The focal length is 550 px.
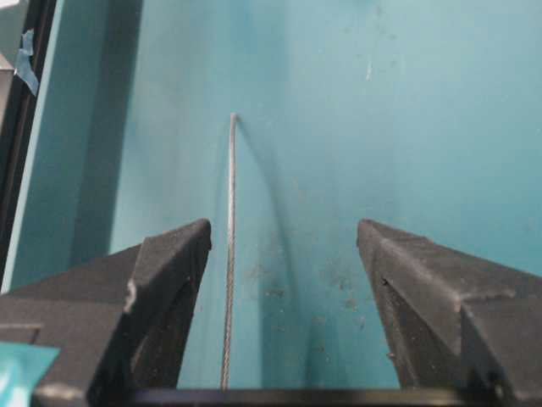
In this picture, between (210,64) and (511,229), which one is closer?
(511,229)

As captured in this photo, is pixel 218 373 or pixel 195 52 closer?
pixel 218 373

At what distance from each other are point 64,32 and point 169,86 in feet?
0.169

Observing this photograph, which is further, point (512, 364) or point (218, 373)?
point (218, 373)

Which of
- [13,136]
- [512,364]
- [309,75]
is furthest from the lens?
[309,75]

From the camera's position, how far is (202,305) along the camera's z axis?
19.3 cm

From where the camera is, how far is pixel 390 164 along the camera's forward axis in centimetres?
21.1

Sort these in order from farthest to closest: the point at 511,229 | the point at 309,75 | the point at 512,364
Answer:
the point at 309,75 → the point at 511,229 → the point at 512,364

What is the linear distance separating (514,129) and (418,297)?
0.456 feet

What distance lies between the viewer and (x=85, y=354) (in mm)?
71

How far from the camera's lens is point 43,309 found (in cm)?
8.0

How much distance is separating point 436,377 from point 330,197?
4.09 inches

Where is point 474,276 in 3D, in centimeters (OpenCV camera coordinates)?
(3.6, 1.1, 9.4)

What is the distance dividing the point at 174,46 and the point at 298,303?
116 millimetres

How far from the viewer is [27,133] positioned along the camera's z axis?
0.623ft

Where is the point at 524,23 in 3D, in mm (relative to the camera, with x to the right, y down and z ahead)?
(108, -79, 231)

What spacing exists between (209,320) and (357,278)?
2.14 inches

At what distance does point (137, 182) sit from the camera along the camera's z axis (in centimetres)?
20.7

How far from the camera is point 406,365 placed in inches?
4.95

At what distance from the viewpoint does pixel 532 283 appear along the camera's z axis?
0.301ft

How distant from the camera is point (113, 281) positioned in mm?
92

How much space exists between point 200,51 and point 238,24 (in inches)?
0.80

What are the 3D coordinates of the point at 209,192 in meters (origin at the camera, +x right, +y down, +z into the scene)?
(-0.022, -0.007, 0.207)
